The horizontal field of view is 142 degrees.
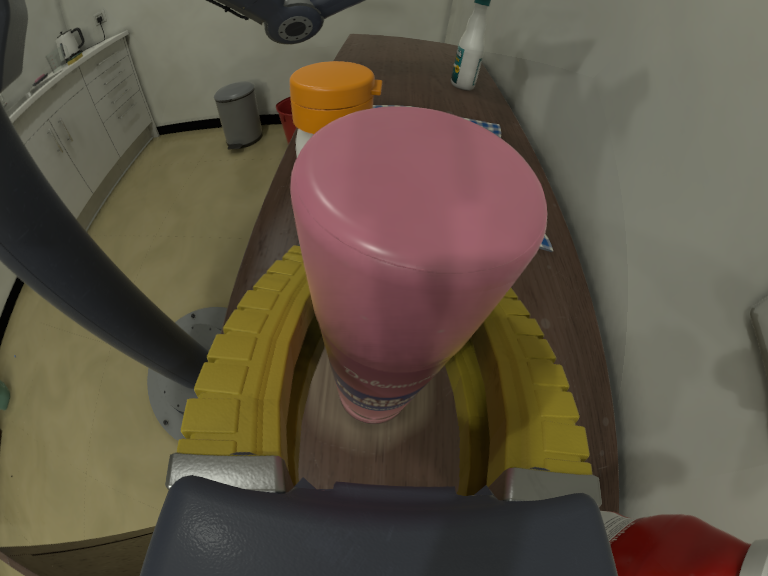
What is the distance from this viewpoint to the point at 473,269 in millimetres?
46

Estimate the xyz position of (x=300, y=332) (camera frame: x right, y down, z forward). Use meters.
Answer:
(-0.027, 0.014, 0.097)

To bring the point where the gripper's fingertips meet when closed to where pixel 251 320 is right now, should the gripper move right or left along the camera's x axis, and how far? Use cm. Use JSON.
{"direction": "left", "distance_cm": 4.3}

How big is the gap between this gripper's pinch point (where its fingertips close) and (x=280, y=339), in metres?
0.070

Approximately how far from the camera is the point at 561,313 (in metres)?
0.314

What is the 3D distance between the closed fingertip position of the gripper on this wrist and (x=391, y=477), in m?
0.168

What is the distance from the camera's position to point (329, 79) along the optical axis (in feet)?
0.370

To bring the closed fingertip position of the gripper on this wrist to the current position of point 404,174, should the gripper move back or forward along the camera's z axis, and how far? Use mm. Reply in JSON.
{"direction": "back", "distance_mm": 92}

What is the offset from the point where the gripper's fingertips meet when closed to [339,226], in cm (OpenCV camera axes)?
(-1.0, -1.5, -9.9)

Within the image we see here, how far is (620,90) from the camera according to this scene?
25.3 cm

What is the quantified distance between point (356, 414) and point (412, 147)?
186 mm

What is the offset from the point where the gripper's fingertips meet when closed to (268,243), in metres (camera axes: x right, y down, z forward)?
(-0.132, -0.055, 0.182)

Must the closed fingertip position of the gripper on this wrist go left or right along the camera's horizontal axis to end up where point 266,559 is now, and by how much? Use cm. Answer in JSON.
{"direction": "left", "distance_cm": 2.1}

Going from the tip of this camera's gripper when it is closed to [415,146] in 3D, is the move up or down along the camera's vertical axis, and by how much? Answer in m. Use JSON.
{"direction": "up", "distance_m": 0.035}

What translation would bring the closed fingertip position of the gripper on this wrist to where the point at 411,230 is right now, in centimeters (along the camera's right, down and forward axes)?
(0.2, -1.4, -9.9)

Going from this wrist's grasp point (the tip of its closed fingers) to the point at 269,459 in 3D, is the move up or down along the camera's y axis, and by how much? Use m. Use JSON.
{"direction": "down", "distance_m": 0.028}

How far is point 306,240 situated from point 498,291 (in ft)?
0.119

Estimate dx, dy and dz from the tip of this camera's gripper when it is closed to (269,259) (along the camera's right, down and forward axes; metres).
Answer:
(-0.126, -0.036, 0.171)

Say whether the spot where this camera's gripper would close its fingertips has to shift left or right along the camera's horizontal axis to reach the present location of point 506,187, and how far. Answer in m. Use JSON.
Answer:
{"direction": "right", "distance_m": 0.021}
